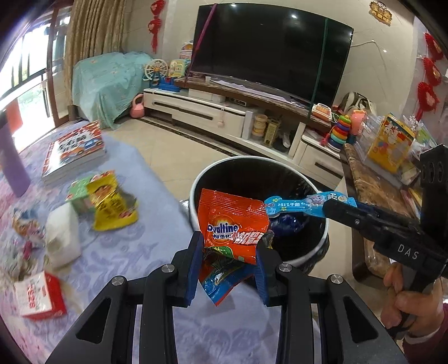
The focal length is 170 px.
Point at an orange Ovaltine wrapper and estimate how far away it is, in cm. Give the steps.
Location: (234, 223)
Endpoints: (198, 219), (263, 234)
Span in pixels = sqrt((263 - 198)^2 + (234 - 219)^2) = 67 px
True span ≈ 4.5 cm
Distance = focal length * true span / span in pixels = 170 * 4.5 / 67 = 11.4 cm
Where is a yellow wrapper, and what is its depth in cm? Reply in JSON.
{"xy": [112, 211], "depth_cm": 16.0}
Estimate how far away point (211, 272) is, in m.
0.115
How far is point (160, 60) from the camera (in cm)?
121.9
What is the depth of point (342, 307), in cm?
4.7
